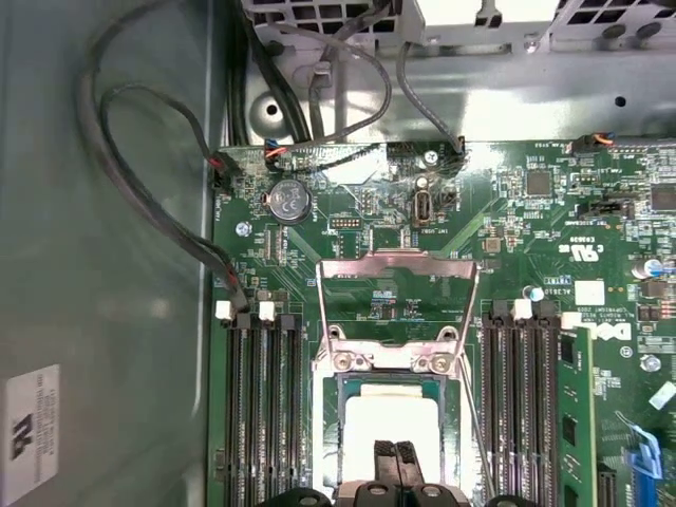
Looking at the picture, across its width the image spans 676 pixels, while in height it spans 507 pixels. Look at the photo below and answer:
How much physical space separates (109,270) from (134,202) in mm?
26

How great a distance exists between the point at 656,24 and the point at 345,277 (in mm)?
204

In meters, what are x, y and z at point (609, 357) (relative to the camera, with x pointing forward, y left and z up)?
(0.195, -0.128, -0.047)

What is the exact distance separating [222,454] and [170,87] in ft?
0.564

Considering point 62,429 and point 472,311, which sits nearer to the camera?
point 62,429

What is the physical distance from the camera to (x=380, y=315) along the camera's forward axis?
0.205 m

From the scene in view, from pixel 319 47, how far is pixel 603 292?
194 mm

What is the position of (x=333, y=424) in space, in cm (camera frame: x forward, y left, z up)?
(20.1, 0.2, -8.0)

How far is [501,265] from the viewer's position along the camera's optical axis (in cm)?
20.2

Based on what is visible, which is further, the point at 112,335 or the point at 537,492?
the point at 537,492

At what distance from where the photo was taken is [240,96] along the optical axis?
0.236 metres

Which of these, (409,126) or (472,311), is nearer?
(472,311)

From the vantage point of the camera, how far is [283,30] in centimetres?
21.7

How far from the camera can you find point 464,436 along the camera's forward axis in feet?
0.638

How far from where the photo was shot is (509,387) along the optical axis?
19.4cm

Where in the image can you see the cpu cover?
(397,266)

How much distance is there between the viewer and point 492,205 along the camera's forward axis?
0.672 ft

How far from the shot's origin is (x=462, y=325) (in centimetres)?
19.3
